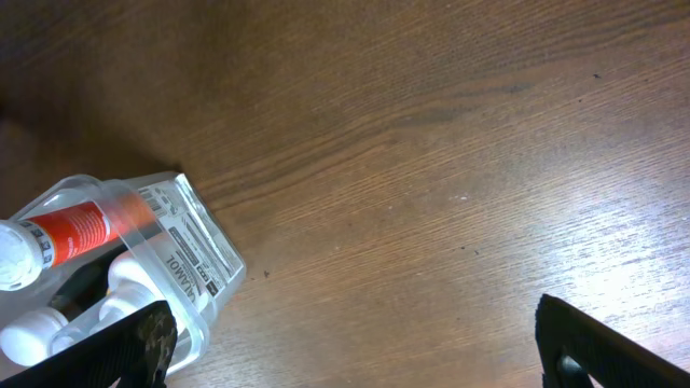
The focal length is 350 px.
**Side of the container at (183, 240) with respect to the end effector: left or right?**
left

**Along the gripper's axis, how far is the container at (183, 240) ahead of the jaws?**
135 mm

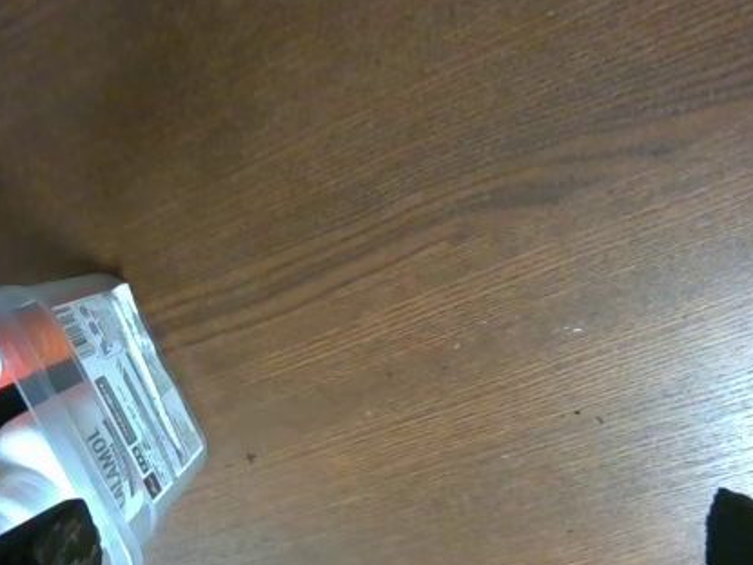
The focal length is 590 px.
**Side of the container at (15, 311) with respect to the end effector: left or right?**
left

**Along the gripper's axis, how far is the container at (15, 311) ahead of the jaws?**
126 mm

